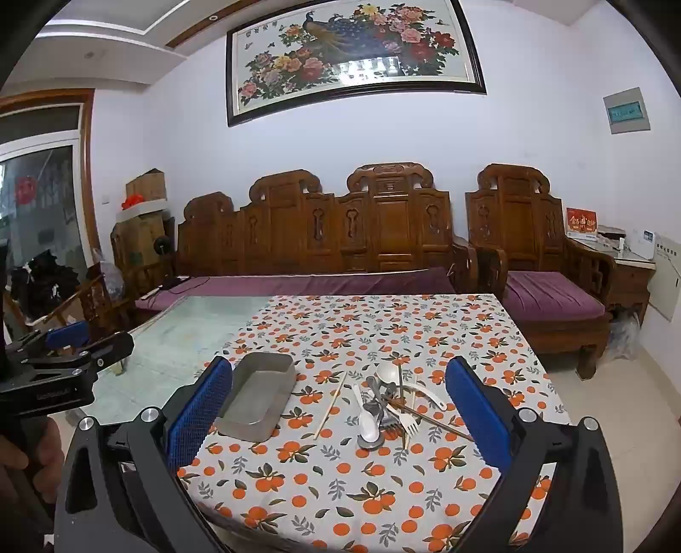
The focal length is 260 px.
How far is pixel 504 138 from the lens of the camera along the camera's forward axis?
3.914 ft

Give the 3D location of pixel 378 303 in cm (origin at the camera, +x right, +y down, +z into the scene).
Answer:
(13.4, 5.4, 88.1)

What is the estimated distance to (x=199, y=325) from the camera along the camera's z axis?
2.773 feet

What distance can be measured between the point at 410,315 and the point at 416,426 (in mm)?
425

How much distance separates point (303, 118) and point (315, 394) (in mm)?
1659

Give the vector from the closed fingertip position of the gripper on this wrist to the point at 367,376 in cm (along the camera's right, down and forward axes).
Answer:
(6.0, 15.5, 41.1)

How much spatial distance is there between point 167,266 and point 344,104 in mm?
1824

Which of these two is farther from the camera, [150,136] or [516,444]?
[150,136]

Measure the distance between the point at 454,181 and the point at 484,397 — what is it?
1.606 meters

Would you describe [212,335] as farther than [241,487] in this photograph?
Yes

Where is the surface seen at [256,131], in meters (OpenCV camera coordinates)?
(-0.585, -1.112, 1.566)

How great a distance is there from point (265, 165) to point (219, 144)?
478mm

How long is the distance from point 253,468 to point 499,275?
998 millimetres

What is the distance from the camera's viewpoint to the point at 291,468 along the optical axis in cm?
33.7

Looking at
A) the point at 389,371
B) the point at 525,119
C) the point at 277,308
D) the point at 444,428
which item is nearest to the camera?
the point at 444,428

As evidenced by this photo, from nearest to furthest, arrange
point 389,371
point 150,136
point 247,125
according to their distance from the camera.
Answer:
point 389,371, point 247,125, point 150,136

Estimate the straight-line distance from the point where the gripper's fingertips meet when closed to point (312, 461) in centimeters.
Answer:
32.8

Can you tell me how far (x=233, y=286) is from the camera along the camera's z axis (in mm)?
1568

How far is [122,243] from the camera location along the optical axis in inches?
62.08

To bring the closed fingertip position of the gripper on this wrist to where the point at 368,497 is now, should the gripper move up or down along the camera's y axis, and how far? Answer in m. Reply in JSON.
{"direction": "down", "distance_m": 0.258}

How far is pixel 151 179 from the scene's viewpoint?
1.741 m

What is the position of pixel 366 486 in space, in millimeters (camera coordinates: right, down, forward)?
(39, 288, 296)

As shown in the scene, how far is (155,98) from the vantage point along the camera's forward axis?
1603 mm

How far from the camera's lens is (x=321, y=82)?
1.339 metres

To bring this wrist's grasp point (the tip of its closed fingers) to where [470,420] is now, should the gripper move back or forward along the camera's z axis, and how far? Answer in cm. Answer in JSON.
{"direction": "back", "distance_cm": 4.3}

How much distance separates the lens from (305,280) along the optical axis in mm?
1514

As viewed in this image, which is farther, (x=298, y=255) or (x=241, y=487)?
(x=298, y=255)
